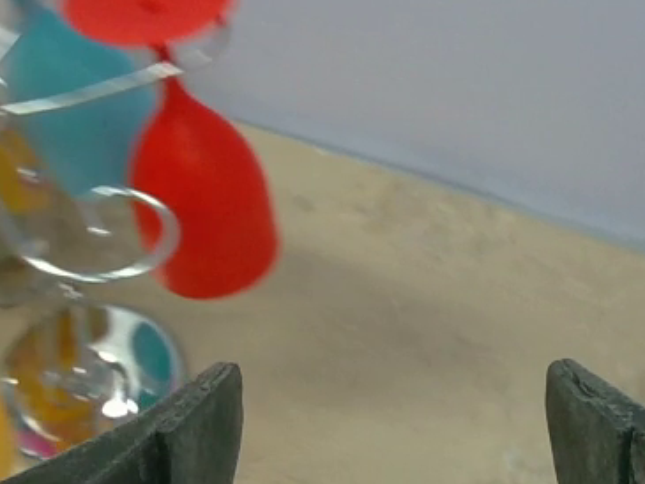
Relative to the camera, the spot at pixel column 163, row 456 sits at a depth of 4.0in.
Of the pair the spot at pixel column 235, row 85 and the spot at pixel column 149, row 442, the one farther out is the spot at pixel column 235, row 85.
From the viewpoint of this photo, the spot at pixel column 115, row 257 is 25.4in away.
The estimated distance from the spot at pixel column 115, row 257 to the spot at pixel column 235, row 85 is 8.6in.
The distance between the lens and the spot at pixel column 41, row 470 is 3.7in.
